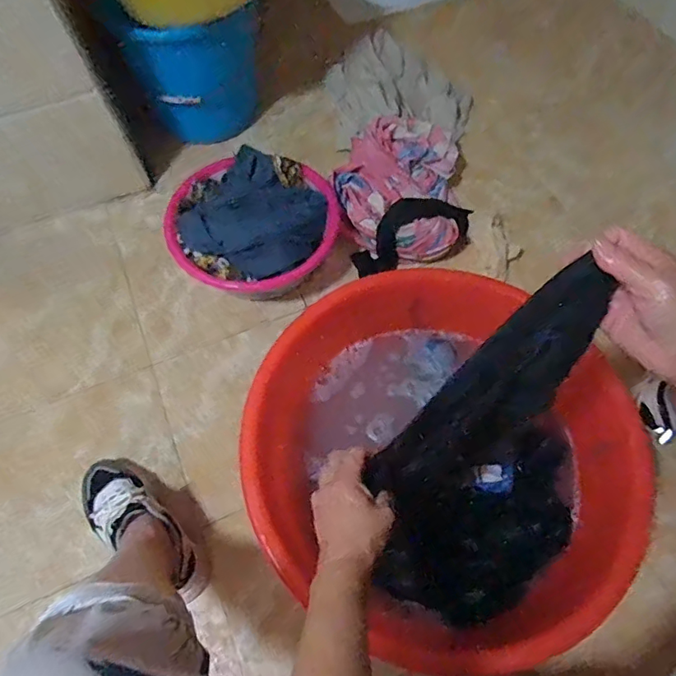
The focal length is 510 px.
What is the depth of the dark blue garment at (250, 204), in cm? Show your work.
Edges: (176, 212), (326, 212)
True size ≈ 27.7 cm
Apparent size = 326 − 176 = 150 px
Depth = focal length × true size ÷ apparent size = 510 × 27.7 ÷ 150 = 94.2 cm
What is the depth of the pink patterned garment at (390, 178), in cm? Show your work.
Edges: (401, 117), (402, 260)
True size ≈ 29.1 cm
Apparent size = √((402 − 401)² + (260 − 117)²) = 143 px
Depth = focal length × true size ÷ apparent size = 510 × 29.1 ÷ 143 = 103.8 cm
